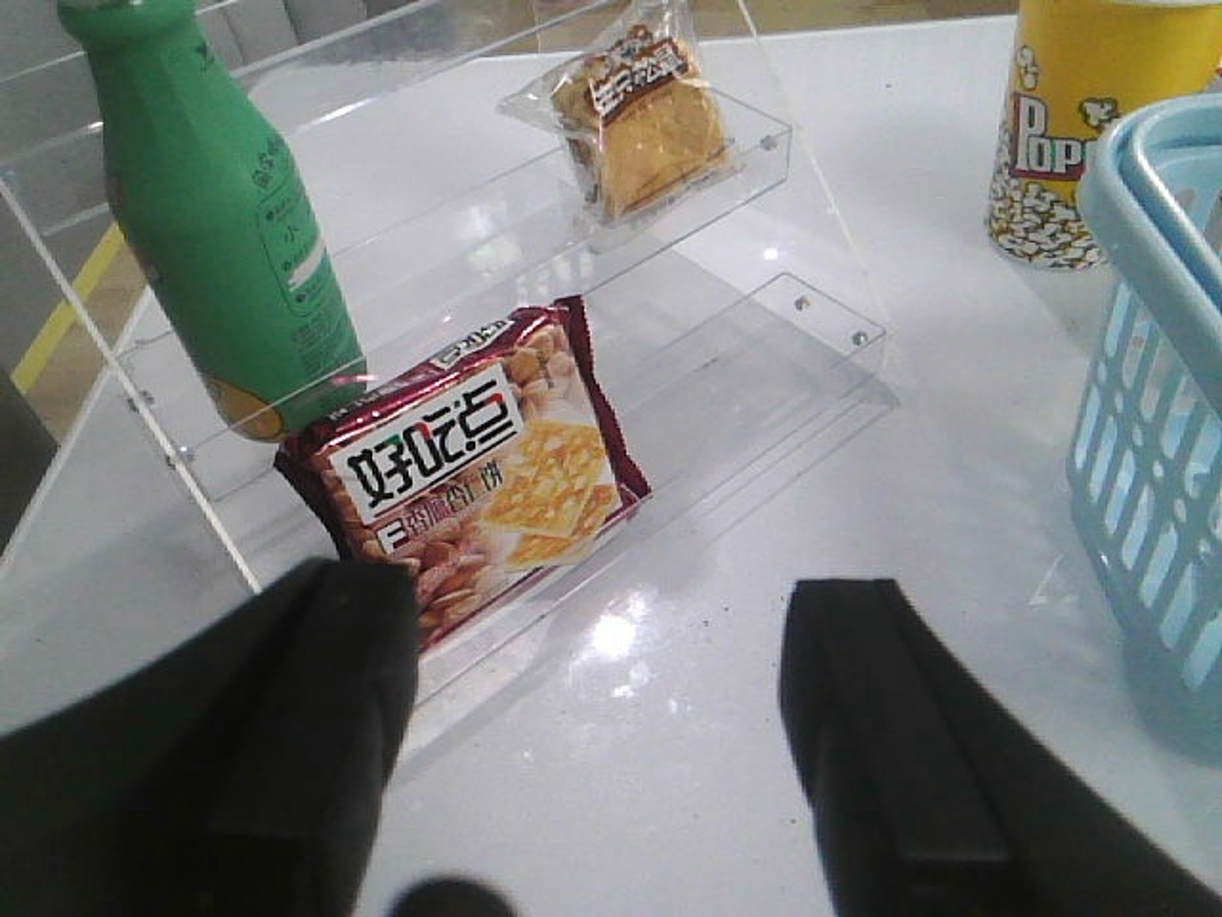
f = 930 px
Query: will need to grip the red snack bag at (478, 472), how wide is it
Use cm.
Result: Something like 13.5 cm.
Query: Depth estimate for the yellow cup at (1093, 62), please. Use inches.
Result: Looks like 19.3 in.
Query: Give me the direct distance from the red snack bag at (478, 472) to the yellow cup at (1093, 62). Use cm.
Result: Best guess: 38.2 cm.
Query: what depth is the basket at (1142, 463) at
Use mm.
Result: Close to 377 mm.
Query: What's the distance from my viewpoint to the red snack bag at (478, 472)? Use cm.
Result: Close to 39.7 cm.
